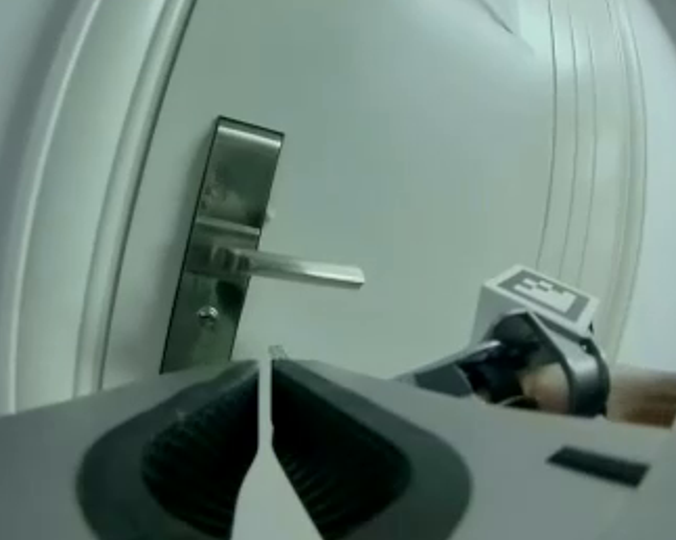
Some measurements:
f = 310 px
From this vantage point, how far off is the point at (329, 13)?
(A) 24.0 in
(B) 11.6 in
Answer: (B) 11.6 in
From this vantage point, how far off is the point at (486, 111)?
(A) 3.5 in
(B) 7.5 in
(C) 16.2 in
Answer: (C) 16.2 in
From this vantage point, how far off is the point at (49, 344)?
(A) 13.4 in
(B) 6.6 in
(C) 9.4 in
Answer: (C) 9.4 in
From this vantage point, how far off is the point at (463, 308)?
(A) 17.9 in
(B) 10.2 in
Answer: (A) 17.9 in
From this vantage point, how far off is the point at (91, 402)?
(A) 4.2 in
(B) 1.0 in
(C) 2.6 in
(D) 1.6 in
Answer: (C) 2.6 in
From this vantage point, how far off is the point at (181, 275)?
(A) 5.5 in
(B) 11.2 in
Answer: (B) 11.2 in
